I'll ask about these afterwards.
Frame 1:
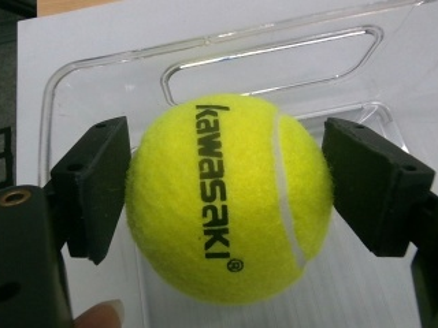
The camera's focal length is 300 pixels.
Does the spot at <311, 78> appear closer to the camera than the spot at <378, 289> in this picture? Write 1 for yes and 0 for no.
0

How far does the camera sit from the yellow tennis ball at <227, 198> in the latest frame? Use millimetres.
In camera coordinates, the yellow tennis ball at <227, 198> in the latest frame has a depth of 63 mm.

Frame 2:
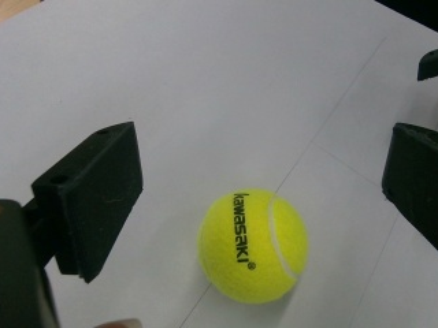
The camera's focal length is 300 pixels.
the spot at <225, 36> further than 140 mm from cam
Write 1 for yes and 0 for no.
1

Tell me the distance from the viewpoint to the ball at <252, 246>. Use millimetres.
The ball at <252, 246> is at a depth of 150 mm.

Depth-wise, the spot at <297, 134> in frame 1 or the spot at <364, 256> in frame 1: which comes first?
Out of the spot at <297, 134> in frame 1 and the spot at <364, 256> in frame 1, closest to the camera is the spot at <297, 134> in frame 1.

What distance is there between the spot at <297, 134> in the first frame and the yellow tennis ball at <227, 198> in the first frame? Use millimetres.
Straight-line distance, the spot at <297, 134> in the first frame to the yellow tennis ball at <227, 198> in the first frame: 26 mm.

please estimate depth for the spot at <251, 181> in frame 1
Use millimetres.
The camera depth at the spot at <251, 181> in frame 1 is 65 mm.

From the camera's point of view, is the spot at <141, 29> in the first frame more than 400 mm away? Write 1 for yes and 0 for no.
0

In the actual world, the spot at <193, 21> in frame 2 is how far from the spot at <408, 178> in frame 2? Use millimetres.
The Euclidean distance from the spot at <193, 21> in frame 2 to the spot at <408, 178> in frame 2 measures 294 mm.

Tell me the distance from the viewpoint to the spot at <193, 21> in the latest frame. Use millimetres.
The spot at <193, 21> in the latest frame lies at roughly 319 mm from the camera.

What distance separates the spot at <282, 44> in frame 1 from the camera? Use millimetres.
The spot at <282, 44> in frame 1 lies at roughly 188 mm from the camera.

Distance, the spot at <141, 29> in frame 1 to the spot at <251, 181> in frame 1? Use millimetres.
A string stretched from the spot at <141, 29> in frame 1 to the spot at <251, 181> in frame 1 would measure 178 mm.

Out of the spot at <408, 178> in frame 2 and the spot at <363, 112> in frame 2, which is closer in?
Of the spot at <408, 178> in frame 2 and the spot at <363, 112> in frame 2, the lower depth value goes to the spot at <408, 178> in frame 2.

